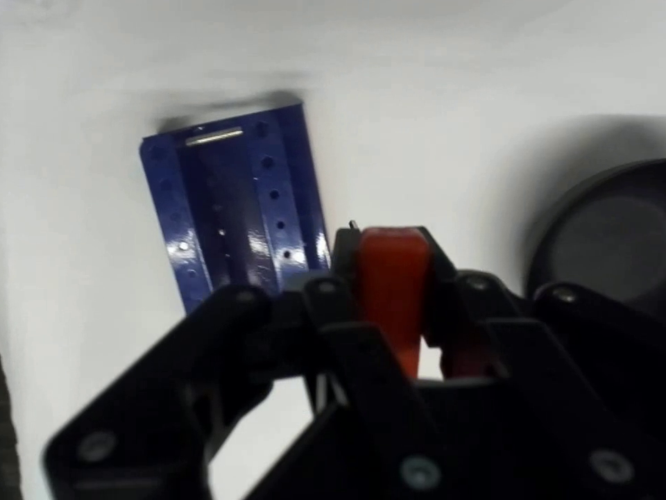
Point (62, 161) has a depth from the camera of 44.5cm.
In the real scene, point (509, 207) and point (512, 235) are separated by 2.4cm, point to point.
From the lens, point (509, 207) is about 43.7cm away.
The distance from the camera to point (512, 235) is 44.3cm.
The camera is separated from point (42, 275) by 46.8cm.
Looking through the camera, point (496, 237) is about 44.3cm away.
